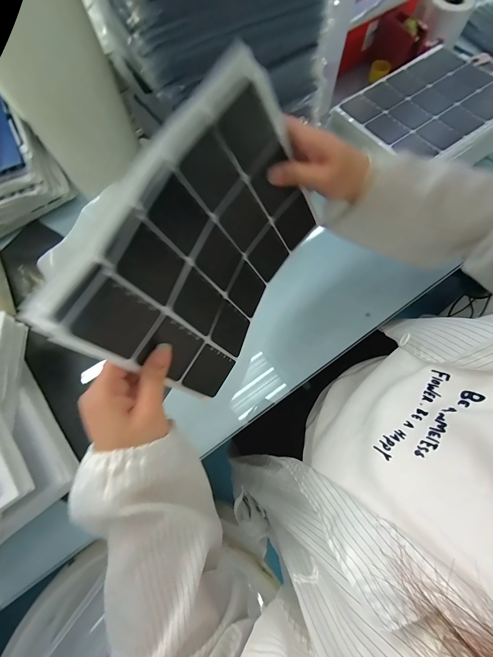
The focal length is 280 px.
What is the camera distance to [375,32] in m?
0.569

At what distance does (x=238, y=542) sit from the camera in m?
0.507

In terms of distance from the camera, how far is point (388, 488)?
20.5cm

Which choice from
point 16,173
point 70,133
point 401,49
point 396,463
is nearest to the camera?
point 396,463

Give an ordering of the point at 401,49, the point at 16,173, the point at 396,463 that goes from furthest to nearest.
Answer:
the point at 401,49
the point at 16,173
the point at 396,463

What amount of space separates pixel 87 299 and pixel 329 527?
25.3 cm

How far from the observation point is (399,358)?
309 millimetres

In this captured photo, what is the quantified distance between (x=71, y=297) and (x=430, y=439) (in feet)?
0.943

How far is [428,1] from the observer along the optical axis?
1.878 feet

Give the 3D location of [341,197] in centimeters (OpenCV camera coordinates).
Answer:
(10.3, -14.1, 29.4)

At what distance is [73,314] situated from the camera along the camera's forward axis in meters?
0.193

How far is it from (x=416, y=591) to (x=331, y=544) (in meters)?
0.067

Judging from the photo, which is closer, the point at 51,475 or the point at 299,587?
the point at 299,587

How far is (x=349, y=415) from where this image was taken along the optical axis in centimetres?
32.2

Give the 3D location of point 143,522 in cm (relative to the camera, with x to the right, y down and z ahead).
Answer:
(-7.8, 14.8, 21.2)

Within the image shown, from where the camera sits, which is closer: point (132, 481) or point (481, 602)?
point (481, 602)

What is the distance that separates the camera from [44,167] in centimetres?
46.7

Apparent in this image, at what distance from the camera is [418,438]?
0.223 meters

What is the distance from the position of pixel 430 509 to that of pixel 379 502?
0.034 m

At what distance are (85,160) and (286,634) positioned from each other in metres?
0.588

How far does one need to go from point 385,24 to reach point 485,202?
21.91 inches

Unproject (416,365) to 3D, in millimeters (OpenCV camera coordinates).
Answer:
(169, 37, 271)
